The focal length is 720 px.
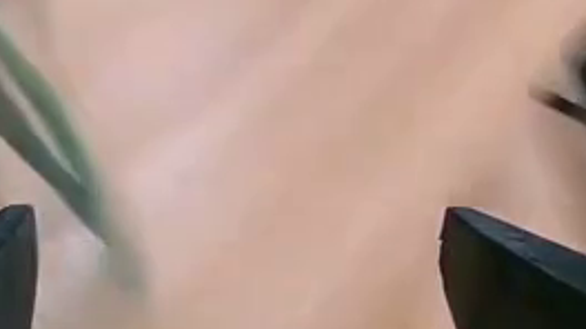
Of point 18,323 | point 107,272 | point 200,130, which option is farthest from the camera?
point 200,130

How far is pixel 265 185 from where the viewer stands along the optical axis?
243mm

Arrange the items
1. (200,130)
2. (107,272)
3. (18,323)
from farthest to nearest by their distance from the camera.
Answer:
(200,130), (107,272), (18,323)

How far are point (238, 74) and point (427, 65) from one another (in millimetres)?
72

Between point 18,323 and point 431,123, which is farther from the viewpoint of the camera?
point 431,123

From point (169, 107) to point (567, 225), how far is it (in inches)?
10.27

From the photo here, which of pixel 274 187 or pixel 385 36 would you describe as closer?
pixel 274 187

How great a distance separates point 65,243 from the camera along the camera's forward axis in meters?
0.22

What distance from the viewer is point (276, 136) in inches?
10.10

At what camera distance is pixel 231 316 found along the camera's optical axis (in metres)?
0.21

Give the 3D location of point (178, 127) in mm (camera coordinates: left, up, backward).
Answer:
(41, 13, -256)

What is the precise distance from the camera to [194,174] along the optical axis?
243 mm

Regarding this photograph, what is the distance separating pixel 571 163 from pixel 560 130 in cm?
2.6

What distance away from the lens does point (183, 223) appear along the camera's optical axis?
9.09 inches

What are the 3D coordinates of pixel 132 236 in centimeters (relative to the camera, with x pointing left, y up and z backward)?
(5.1, -2.3, -22.7)

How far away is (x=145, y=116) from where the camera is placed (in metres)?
0.26

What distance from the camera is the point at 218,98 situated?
0.872 ft

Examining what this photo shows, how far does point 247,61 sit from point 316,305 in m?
0.10

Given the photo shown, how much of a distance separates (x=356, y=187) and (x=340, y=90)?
0.147 feet

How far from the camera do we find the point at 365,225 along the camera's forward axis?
0.24 m

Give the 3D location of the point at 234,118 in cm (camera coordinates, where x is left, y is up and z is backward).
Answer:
(2.2, 1.7, -26.1)

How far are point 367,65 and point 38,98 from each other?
0.516ft

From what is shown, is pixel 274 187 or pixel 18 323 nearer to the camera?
pixel 18 323
